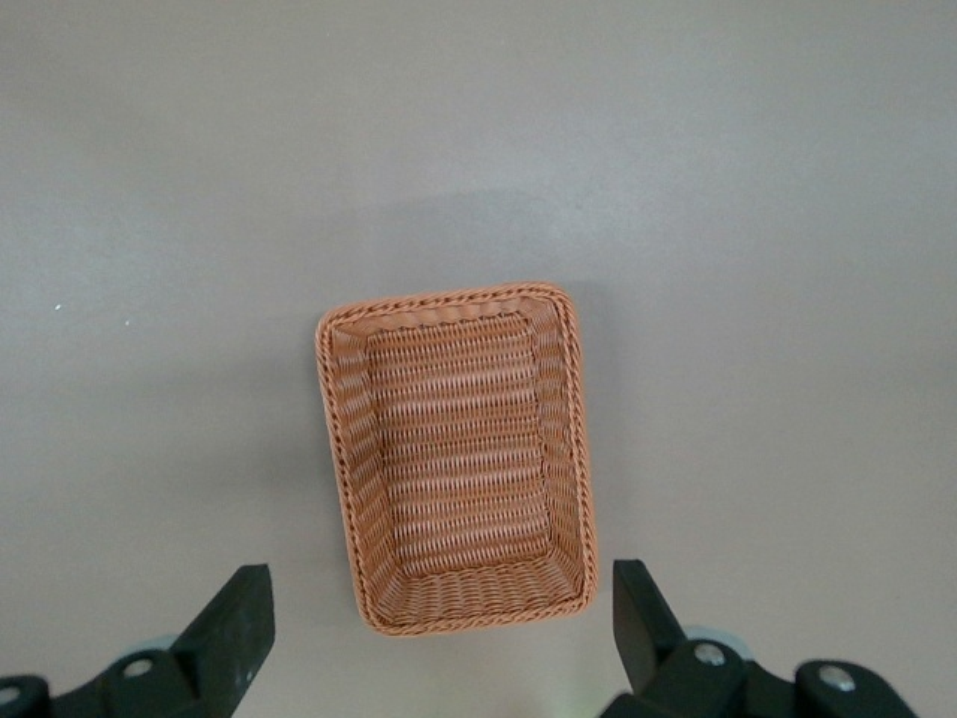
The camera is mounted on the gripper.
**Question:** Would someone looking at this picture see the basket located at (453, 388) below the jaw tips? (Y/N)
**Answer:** N.

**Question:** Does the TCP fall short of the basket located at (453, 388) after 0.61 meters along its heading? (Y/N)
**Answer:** N.

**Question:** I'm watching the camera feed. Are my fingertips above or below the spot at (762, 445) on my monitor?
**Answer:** Below.

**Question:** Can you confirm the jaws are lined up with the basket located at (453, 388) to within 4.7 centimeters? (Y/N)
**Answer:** Y.

